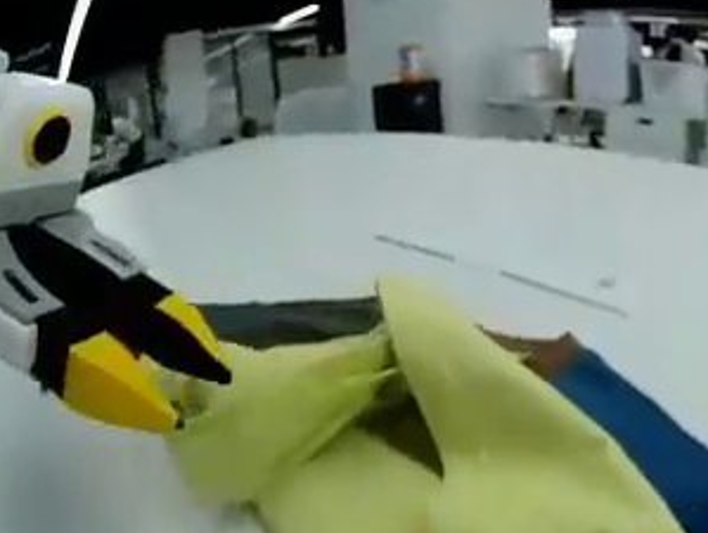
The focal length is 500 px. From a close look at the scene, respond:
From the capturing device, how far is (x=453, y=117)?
9.402ft

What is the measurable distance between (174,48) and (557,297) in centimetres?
588.2

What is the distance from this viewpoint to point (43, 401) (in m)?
0.33

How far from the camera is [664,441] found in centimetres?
18.8

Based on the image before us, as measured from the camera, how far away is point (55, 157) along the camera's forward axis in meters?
0.20

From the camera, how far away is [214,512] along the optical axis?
19.9 cm

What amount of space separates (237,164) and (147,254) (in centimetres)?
63.4

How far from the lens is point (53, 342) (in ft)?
0.54

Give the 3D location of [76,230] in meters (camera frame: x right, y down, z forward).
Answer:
(-0.145, -0.023, 0.233)

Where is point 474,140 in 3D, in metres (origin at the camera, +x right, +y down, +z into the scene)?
(0.244, -0.270, 1.020)

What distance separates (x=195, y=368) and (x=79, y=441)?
139mm

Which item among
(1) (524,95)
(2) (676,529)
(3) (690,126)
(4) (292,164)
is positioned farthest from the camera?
(1) (524,95)

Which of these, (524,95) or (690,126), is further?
(524,95)

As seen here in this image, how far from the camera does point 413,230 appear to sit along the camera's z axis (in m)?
0.52

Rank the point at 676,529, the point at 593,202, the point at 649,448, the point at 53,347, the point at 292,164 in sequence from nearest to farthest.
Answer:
the point at 676,529 → the point at 53,347 → the point at 649,448 → the point at 593,202 → the point at 292,164

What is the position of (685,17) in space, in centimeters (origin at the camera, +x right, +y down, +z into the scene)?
(337.3, -293.6, 416.9)

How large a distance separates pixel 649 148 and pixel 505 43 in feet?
4.69

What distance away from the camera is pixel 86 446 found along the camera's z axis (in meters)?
0.27

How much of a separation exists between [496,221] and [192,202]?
0.59m

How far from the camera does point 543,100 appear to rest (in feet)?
7.76

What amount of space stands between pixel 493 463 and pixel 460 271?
0.25m

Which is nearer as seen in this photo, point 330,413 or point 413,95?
point 330,413

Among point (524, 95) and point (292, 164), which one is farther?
point (524, 95)
